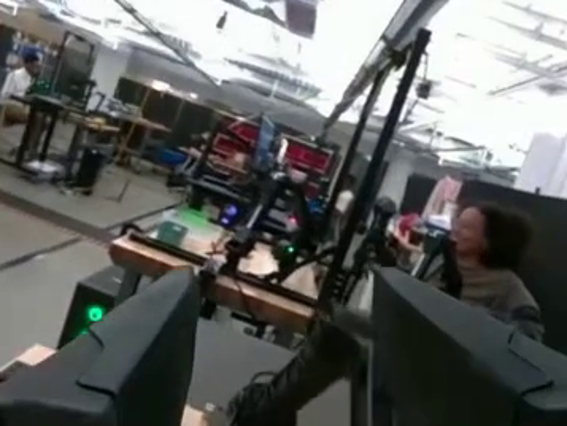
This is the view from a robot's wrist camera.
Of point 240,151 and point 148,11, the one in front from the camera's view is point 240,151.
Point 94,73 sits 5.78m from the camera.
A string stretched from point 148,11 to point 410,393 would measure 6.27m.
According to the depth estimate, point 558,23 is 4.26m from the camera.
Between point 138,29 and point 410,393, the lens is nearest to point 410,393.
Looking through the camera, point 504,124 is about 5.24m away.
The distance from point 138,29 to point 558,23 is 4.17m.
